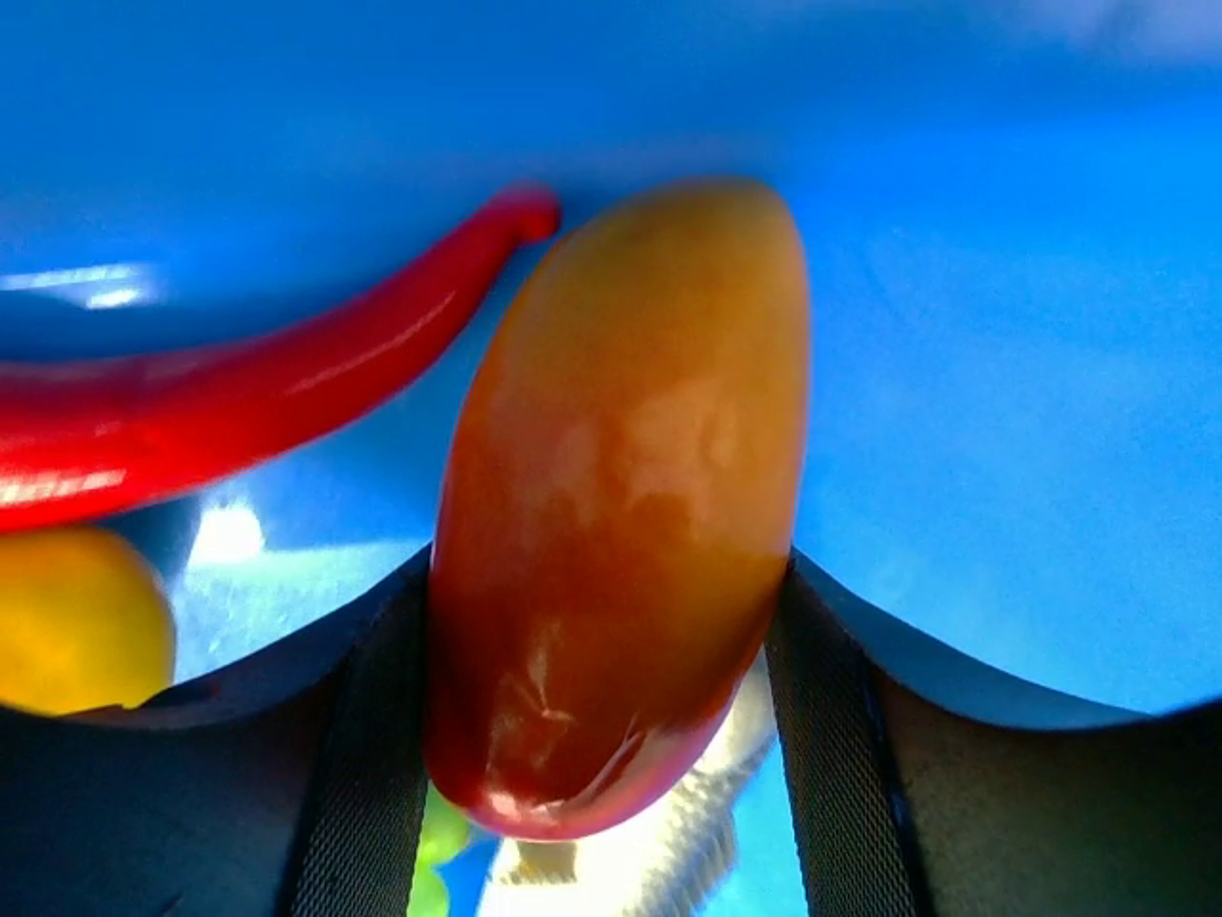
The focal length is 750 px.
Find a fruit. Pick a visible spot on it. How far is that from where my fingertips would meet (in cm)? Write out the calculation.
Where the fingertips would meet: at (600, 543), depth ≈ 14.9 cm
Fruit: at (625, 467), depth ≈ 9.8 cm
Forward = object depth − fingertip depth = 9.8 − 14.9 = -5.1 cm
Right of the fingertips ≈ 0.4 cm
Down from the fingertips ≈ -1.6 cm
Straight-line distance = √(forward² + right² + down²) = √((-5.1)² + 0.4² + (-1.6)²) = 5.4 cm
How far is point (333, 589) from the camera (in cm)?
15.3
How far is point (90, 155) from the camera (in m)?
0.105
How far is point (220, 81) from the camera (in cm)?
10.4
